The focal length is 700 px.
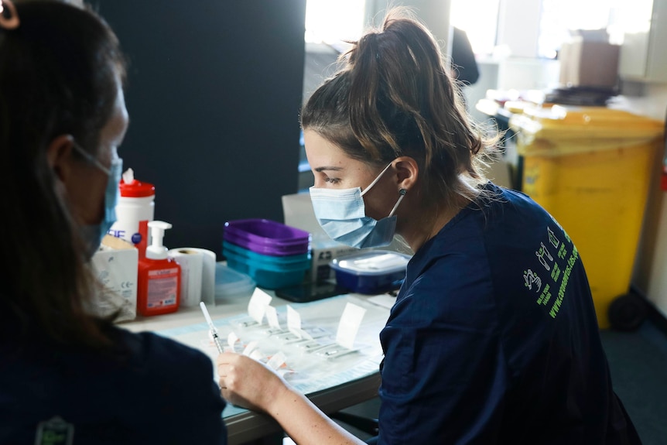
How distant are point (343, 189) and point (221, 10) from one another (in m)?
0.82

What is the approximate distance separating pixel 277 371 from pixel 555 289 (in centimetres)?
49

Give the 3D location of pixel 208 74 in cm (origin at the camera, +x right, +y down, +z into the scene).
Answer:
(-34, -40, 189)

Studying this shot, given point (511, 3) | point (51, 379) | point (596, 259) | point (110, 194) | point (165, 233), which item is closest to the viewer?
point (51, 379)

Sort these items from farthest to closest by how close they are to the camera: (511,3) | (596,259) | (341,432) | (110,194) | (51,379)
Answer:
(511,3)
(596,259)
(341,432)
(110,194)
(51,379)

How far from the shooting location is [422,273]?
1.13 meters

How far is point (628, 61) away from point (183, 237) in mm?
2697

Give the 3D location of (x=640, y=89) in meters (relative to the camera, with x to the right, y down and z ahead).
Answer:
(1.74, -0.75, 3.95)

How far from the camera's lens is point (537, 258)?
112cm

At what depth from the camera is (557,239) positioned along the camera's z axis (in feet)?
4.00

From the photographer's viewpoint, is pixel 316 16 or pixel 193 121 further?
pixel 316 16

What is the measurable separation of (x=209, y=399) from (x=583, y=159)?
2897 mm

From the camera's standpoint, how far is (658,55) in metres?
3.27

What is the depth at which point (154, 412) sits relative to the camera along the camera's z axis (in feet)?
2.26

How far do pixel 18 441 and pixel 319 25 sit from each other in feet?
8.60

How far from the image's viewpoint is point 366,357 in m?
1.34

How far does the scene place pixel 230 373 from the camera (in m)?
1.15

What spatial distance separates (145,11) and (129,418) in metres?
1.31

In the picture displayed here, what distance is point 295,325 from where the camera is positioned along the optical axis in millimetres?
1417

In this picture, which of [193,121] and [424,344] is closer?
[424,344]

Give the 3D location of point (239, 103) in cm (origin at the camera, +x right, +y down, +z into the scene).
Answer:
(-26, -34, 196)

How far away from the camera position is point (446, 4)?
259cm
